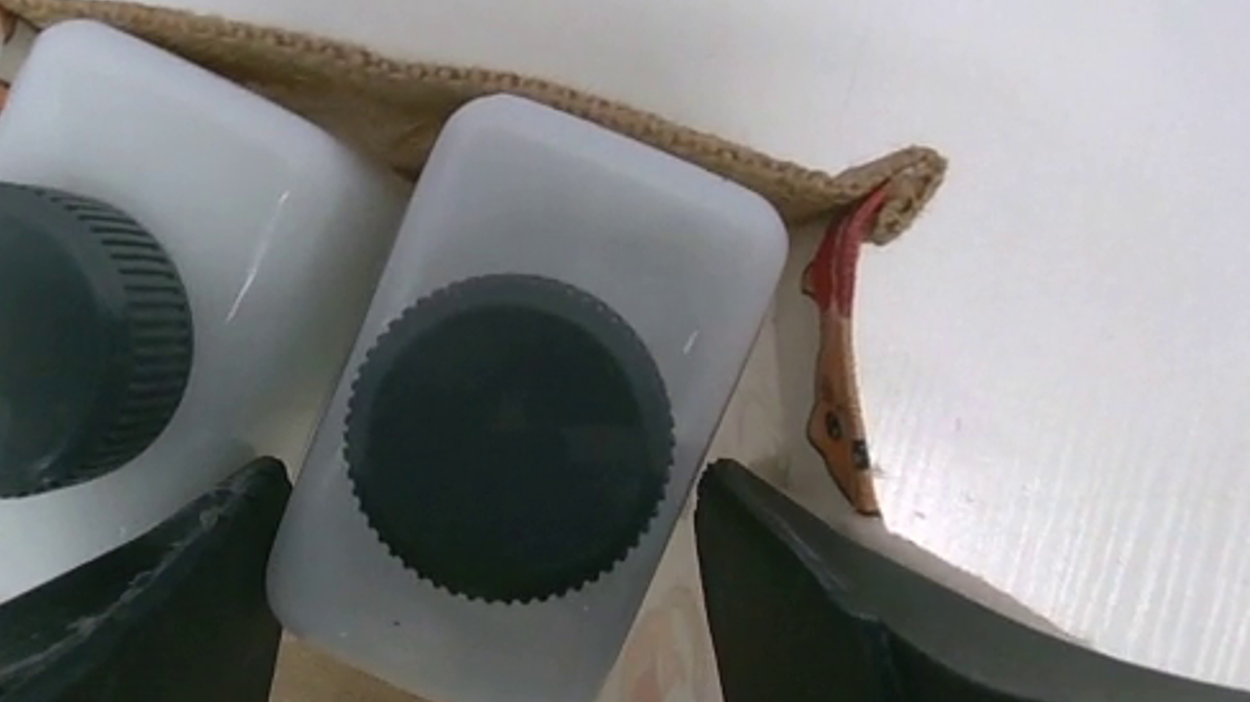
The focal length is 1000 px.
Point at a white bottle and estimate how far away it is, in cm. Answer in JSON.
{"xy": [482, 470], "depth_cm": 10.2}
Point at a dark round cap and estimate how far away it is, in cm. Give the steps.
Position in the image: (21, 311)
Edges: (21, 185), (21, 495)
Span in the image = 495 - 185 = 310 px
Real span ≈ 3.4 cm
Depth = focal length · real span / span in the image = 1000 · 3.4 / 310 = 11.0 cm
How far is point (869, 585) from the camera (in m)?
0.096
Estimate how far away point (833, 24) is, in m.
0.271
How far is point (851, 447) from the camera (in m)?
0.132
